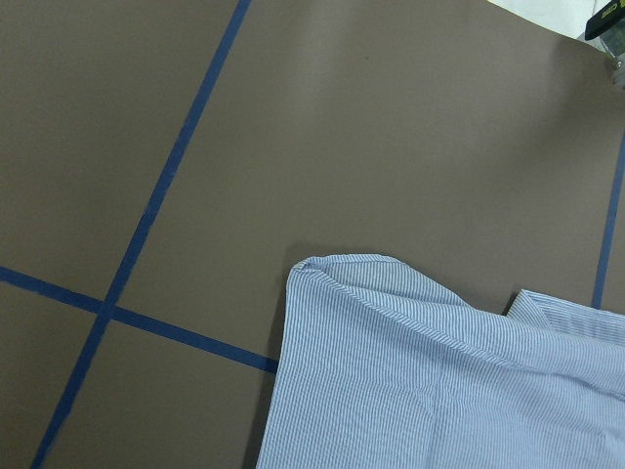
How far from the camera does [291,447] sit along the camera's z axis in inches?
13.59

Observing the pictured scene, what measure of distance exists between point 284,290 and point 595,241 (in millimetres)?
302

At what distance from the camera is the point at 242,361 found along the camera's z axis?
352mm

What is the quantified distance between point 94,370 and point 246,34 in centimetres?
30.1

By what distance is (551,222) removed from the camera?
0.427 metres

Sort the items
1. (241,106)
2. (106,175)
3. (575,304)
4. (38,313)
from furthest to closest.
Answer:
(575,304)
(241,106)
(106,175)
(38,313)

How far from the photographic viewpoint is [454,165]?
417 mm

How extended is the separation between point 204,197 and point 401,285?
0.177 metres

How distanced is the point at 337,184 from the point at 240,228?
91 millimetres

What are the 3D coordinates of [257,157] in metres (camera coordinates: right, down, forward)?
(-0.047, -0.067, 0.382)

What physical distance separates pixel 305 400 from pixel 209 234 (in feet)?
0.491

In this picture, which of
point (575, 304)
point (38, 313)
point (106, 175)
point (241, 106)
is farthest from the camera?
point (575, 304)

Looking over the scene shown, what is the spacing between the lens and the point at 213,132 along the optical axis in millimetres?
378

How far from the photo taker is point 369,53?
42.0 centimetres

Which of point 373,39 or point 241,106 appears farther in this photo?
point 373,39

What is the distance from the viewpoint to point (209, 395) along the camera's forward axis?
34.2 centimetres

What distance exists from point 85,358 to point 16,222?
11.4cm

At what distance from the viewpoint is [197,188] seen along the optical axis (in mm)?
367

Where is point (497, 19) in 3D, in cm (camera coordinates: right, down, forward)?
(18.6, -21.9, 45.6)

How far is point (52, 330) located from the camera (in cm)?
32.8

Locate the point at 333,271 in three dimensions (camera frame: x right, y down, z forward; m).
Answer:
(0.017, 0.028, 0.373)

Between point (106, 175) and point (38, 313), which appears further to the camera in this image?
point (106, 175)

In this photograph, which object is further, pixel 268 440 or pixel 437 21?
pixel 437 21
